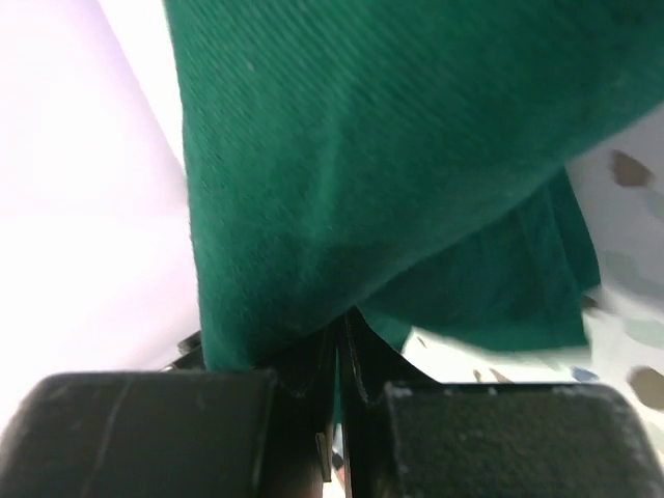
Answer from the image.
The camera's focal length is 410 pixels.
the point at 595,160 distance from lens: 10.7 centimetres
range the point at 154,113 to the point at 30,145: 15.6 centimetres
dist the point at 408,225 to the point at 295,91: 3.6 centimetres
